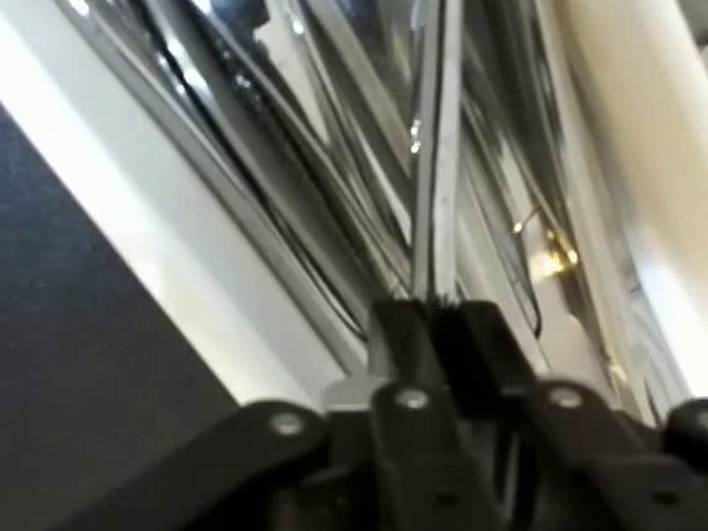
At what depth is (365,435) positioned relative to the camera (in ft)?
0.41

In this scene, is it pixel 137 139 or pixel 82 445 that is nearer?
pixel 137 139

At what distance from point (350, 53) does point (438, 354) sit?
0.209ft

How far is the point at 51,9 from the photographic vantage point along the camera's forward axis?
0.553 ft

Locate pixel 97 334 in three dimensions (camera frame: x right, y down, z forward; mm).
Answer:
(-63, 17, 218)

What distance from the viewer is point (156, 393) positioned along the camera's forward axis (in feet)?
0.74

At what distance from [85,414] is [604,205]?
0.14 meters

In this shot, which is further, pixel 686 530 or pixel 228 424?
pixel 228 424

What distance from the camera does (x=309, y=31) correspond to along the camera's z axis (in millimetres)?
180

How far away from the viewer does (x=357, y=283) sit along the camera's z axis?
19.8 cm

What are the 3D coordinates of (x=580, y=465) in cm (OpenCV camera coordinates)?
(2.7, 2.4, 10.8)

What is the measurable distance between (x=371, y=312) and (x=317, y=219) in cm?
3.4

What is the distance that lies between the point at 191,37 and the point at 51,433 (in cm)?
11.2

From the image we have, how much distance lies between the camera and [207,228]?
0.19 metres

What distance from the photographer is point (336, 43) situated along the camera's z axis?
0.18 m

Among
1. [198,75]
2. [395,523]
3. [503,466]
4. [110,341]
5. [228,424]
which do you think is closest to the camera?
[395,523]

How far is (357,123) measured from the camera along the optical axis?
0.19m

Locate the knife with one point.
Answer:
[446,86]
